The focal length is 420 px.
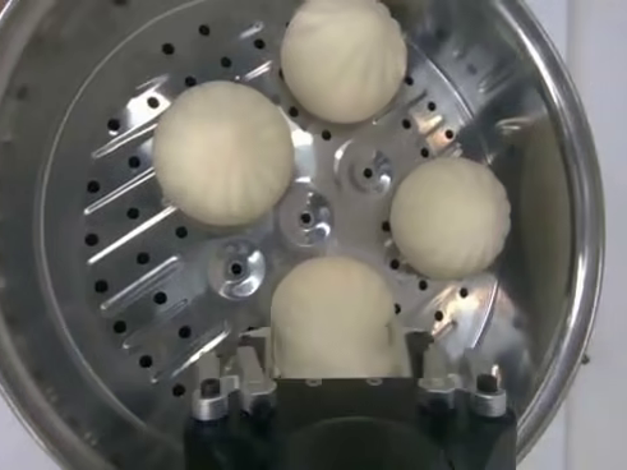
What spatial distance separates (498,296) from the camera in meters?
0.257

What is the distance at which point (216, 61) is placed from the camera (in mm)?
249

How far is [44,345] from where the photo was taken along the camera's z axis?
0.200 metres

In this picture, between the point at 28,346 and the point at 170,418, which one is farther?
the point at 170,418

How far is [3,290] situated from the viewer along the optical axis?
157mm

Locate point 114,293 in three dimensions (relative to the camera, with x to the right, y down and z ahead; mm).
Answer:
(-105, 31, 220)

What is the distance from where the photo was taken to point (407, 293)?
0.879 ft

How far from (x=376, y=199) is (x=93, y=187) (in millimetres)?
159

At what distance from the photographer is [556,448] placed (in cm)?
44.7

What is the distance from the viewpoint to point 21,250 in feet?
0.609

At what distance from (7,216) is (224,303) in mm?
108

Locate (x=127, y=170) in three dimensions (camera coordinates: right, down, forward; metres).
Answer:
(-0.101, -0.035, 0.229)

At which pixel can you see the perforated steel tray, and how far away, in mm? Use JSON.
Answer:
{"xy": [144, 242], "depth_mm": 227}

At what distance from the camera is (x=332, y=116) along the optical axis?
23.8 centimetres

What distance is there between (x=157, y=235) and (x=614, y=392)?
0.528 meters

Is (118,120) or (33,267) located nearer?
(33,267)

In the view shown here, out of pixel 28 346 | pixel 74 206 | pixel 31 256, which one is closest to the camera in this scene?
pixel 28 346

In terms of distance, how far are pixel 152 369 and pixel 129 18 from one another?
188mm
